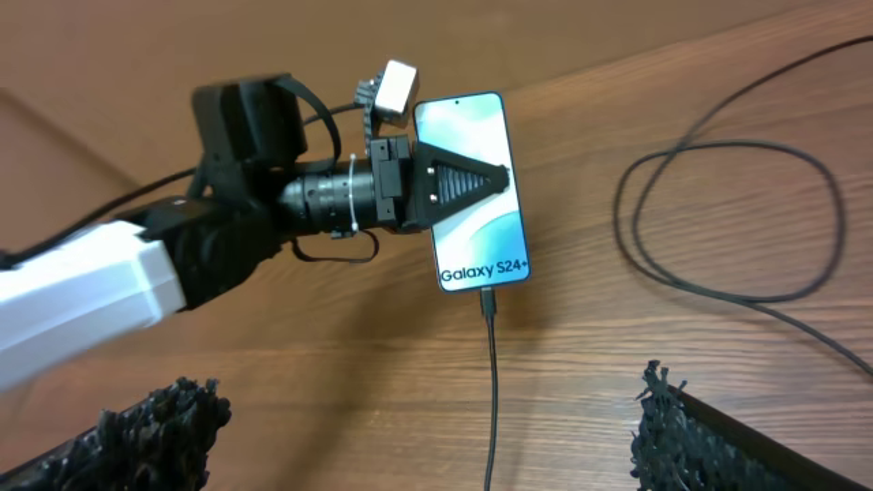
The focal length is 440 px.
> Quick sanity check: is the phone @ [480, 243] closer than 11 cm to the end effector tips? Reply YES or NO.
NO
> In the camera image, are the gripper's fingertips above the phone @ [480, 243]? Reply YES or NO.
NO
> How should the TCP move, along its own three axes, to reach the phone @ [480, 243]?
3.7 cm right; 7.7 cm down; 25.4 cm forward
